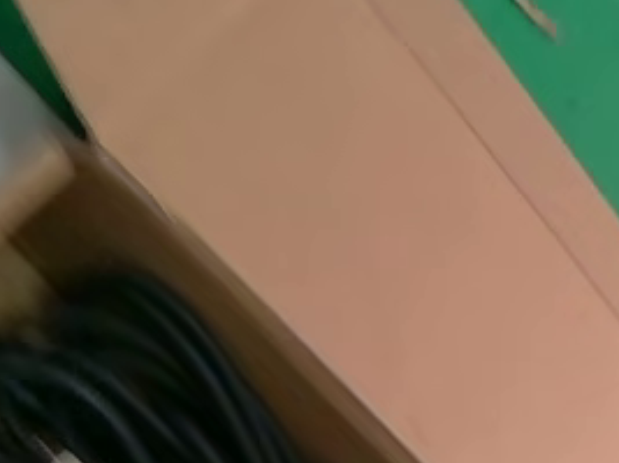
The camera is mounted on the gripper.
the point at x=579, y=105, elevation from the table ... 0.0 cm
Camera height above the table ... 24.0 cm
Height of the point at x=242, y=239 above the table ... 5.4 cm
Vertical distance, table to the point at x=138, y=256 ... 4.1 cm
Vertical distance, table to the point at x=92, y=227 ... 3.6 cm
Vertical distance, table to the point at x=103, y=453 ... 3.0 cm
